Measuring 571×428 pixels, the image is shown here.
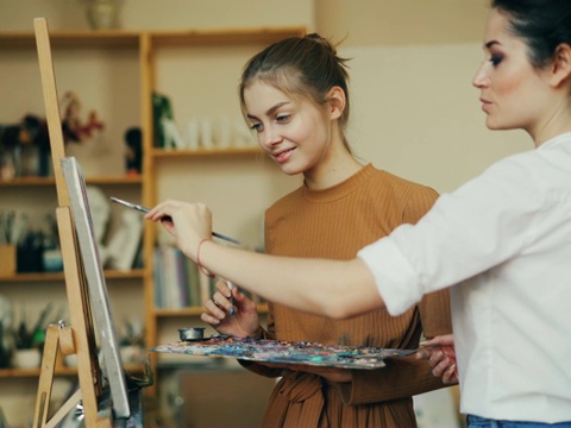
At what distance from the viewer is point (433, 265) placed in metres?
1.15

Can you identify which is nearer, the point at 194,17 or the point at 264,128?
the point at 264,128

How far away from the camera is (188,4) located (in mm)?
4737

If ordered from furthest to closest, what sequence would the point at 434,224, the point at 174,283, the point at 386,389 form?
the point at 174,283, the point at 386,389, the point at 434,224

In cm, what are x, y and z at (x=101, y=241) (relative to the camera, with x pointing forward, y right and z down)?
(459, -94, 14)

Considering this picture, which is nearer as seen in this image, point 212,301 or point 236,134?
point 212,301

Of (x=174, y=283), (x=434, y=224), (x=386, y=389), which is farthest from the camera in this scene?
(x=174, y=283)

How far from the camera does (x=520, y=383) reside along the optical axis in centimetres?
119

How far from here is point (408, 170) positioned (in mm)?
4806

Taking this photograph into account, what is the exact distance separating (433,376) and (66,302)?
331 cm

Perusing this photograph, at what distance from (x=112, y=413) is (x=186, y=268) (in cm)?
293

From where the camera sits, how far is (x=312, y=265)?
1240 millimetres

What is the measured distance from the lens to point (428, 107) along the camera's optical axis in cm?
481

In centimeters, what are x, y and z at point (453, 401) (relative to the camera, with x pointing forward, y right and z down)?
(445, 84, 94)

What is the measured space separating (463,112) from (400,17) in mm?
629

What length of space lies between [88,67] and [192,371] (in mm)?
1698

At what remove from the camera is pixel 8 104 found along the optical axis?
189 inches

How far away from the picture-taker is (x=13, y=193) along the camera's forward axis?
15.6 ft

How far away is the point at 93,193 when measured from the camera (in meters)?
4.61

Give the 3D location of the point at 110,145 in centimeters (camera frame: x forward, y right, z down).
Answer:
(480, -93, -36)

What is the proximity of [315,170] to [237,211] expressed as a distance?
2.78m

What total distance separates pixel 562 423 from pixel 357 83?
3.78 meters

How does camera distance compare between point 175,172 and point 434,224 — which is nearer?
point 434,224
